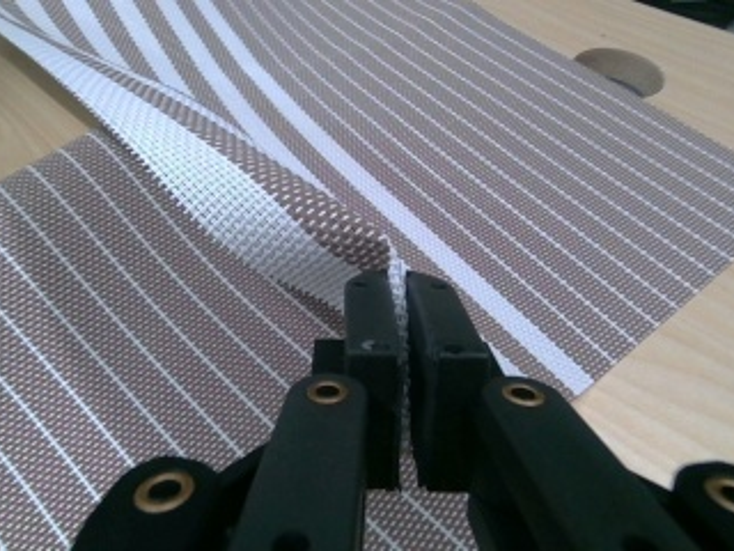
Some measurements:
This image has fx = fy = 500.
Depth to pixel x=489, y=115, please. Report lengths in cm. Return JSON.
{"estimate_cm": 26.1}
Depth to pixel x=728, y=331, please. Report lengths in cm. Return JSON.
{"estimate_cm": 19.1}
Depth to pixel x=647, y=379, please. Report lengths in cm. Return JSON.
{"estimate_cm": 17.9}
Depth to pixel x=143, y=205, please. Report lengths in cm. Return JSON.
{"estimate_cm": 18.9}
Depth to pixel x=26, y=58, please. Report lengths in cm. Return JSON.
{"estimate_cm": 28.5}
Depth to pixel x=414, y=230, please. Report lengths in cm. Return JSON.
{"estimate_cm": 21.5}
